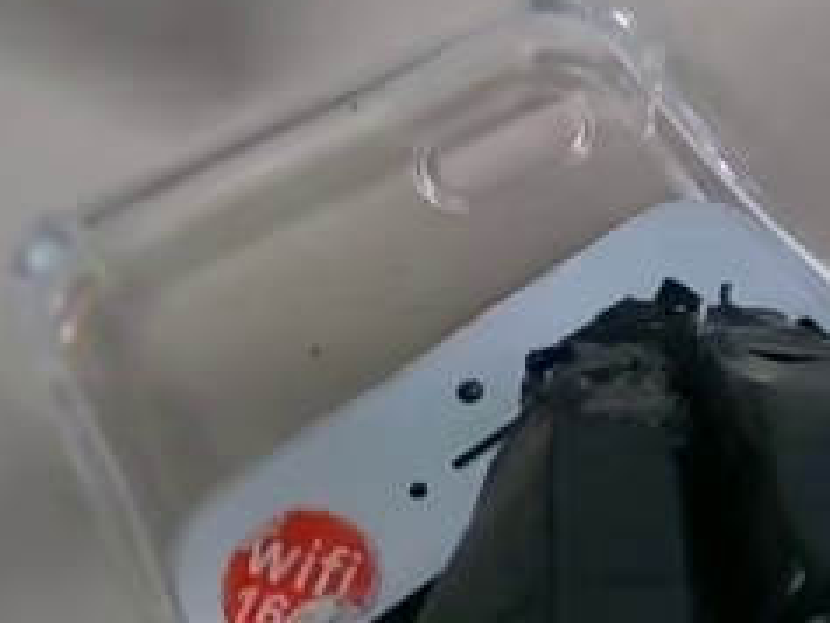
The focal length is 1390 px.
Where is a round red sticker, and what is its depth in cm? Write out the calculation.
Location: (309, 572)
Endpoints: (221, 607), (371, 539)
Size in the image = sqrt((371 - 221)^2 + (607 - 539)^2) = 165 px
Physical size ≈ 1.2 cm
Distance = focal length * physical size / size in the image = 1390 * 1.2 / 165 = 10.1 cm
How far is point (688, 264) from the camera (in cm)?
11.2
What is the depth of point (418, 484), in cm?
10.6
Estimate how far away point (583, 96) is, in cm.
12.6
